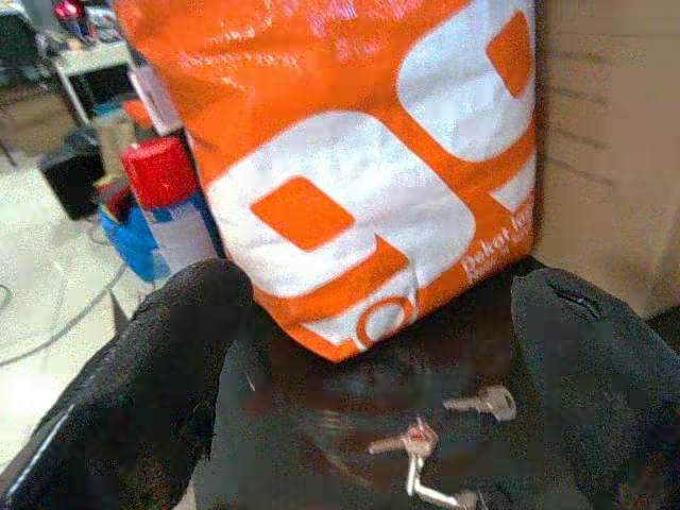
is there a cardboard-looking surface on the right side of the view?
yes, there's a plain brown cardboard-looking surface on the right.
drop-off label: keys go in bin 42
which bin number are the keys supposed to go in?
bin 42
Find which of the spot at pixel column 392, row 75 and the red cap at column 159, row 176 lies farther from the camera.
the red cap at column 159, row 176
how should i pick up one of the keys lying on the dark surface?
pinch it gently by its wide head
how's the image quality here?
grainy and a bit blurry
